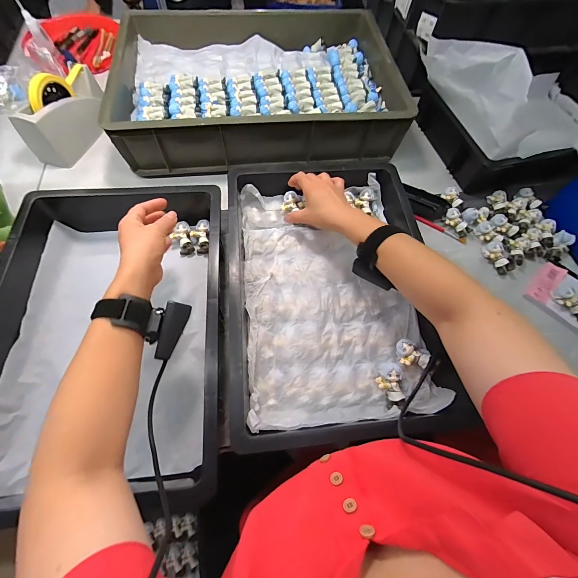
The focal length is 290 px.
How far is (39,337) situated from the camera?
1.371 ft

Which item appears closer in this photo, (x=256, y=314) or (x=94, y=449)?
(x=94, y=449)

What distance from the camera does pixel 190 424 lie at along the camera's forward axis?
0.391 metres

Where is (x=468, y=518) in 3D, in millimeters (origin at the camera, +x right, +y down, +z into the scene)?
(117, 150, 187)

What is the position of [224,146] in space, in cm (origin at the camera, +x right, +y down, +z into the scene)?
(-12.4, -27.5, 55.4)

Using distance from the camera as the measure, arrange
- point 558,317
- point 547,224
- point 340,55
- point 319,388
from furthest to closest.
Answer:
point 340,55 → point 547,224 → point 558,317 → point 319,388

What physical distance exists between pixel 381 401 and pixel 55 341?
489 mm

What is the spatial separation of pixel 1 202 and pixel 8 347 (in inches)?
8.89

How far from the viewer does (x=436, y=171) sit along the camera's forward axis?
61.8 cm

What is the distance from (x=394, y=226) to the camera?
0.514m

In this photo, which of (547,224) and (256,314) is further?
(547,224)

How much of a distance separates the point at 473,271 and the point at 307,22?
2.255 feet

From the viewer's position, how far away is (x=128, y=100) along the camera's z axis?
58.5cm

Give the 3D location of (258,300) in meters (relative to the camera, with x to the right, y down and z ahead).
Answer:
(-0.049, 0.019, 0.450)

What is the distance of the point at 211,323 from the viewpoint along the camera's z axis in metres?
0.375

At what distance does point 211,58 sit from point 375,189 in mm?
510

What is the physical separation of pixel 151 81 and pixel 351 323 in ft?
2.080

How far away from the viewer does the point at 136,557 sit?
0.629 feet

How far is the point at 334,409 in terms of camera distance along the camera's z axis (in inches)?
15.56

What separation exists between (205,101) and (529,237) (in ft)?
2.170

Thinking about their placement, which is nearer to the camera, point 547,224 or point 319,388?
point 319,388

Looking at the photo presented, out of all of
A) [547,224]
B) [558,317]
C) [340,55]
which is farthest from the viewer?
[340,55]

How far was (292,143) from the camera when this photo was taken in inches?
22.42
